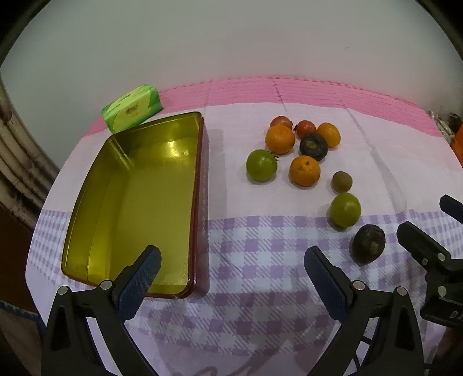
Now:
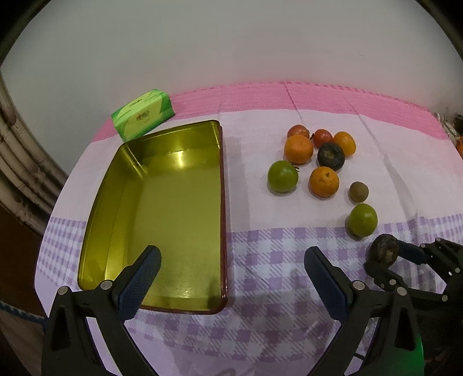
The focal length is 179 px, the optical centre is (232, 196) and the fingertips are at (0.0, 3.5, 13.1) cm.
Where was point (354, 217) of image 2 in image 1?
[336, 207]
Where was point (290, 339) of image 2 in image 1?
[264, 331]
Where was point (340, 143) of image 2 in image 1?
[323, 133]
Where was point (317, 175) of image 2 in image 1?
[297, 163]
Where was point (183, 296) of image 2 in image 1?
[158, 282]
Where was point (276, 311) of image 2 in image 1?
[250, 301]
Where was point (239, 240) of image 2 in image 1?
[215, 228]
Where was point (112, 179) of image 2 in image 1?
[98, 171]
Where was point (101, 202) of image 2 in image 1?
[87, 193]
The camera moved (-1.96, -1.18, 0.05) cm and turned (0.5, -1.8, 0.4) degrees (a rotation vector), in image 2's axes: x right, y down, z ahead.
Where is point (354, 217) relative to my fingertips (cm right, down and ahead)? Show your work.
In image 1: (336, 207)
Lens distortion: too large to triangulate
Depth by eye: about 15.6 cm
Right of the camera: about 13.0 cm
Down from the camera: about 2.3 cm
From the fingertips = (right, down, depth) - fingertips = (13.0, 2.3, 15.6) - (0.0, 3.5, 13.1) = (13.0, -1.2, 2.5) cm
Between the fingers? no
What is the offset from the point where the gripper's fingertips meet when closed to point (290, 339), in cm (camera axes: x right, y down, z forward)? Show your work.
In image 1: (264, 331)
Lens distortion: too large to triangulate
Depth by eye: about 11.6 cm
Right of the camera: about 5.3 cm
Down from the camera: about 12.9 cm
From the fingertips = (right, down, depth) - fingertips = (5.3, 12.9, 11.6) - (0.0, 3.5, 13.1) = (5.3, 9.4, -1.5) cm
Between the fingers? no
